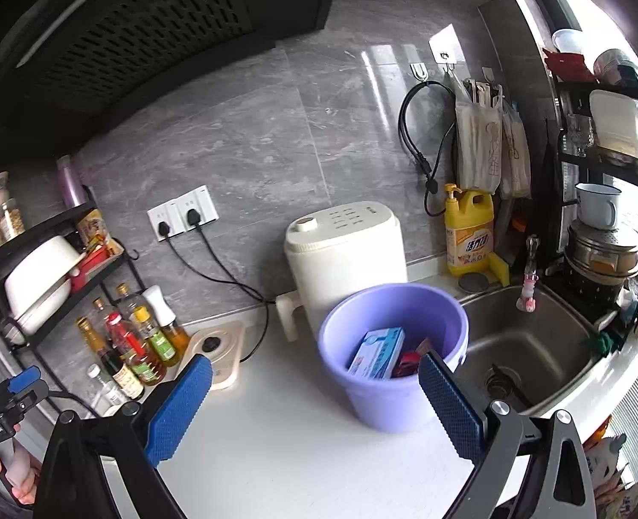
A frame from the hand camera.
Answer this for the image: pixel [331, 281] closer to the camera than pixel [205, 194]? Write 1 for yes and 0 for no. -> 1
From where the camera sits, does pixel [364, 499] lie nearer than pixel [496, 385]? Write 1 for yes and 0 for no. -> 1
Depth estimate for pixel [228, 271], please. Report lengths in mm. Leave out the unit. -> 638
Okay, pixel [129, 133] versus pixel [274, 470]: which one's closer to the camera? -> pixel [274, 470]
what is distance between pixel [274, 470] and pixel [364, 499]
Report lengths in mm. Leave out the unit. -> 148
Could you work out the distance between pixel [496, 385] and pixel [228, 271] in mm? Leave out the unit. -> 729
